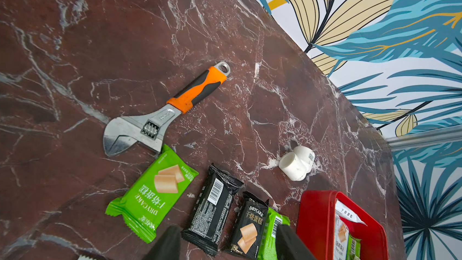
<question>If the gripper traveled in a straight line from the camera to each object, which trip would be shorter, the green packet at (151, 192) or the white pipe fitting at (297, 162)?</question>
<answer>the green packet</answer>
<question>To push the white pipe fitting at (297, 162) away from the orange-handled wrench at (164, 116), which side of the white pipe fitting at (297, 162) does my hand go on, left or right, from the camera's view?</question>
<answer>left</answer>
<question>Which way do you tap the orange-handled wrench at (164, 116), left or right in this view, to open the gap between it and the white pipe fitting at (297, 162)?</question>
<answer>left</answer>
